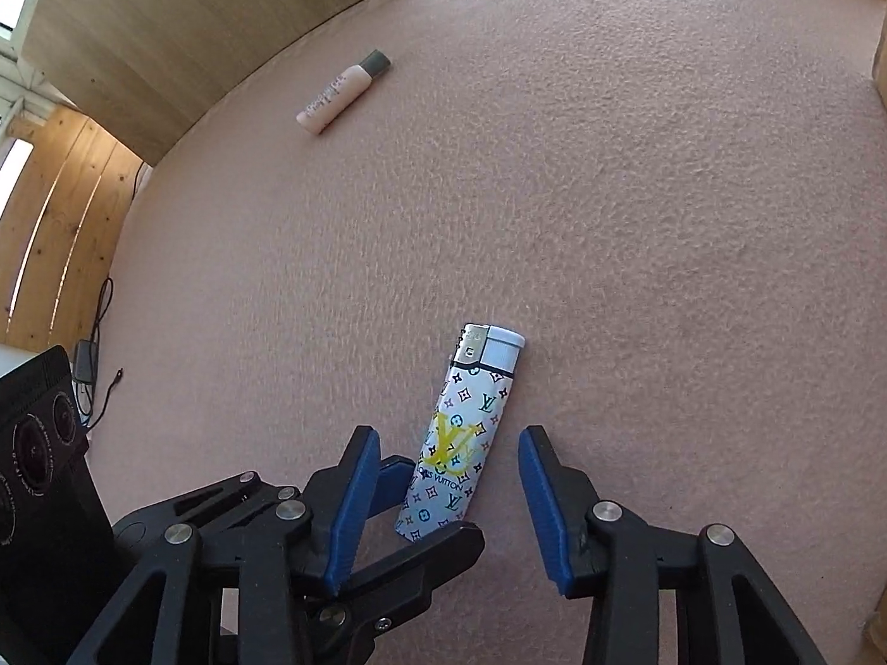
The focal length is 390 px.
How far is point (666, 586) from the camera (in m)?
0.062
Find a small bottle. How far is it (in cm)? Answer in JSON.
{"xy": [352, 83], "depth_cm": 20.6}
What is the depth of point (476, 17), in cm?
18.9
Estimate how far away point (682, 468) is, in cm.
9.9
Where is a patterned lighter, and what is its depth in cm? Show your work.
Position in the image: (478, 380)
Opposite edges: (430, 424), (490, 446)
Span in the image = sqrt((490 - 430)^2 + (446 - 424)^2) = 64 px
Physical span ≈ 2.2 cm
Distance = focal length * physical span / span in the image = 390 * 2.2 / 64 = 13.4 cm
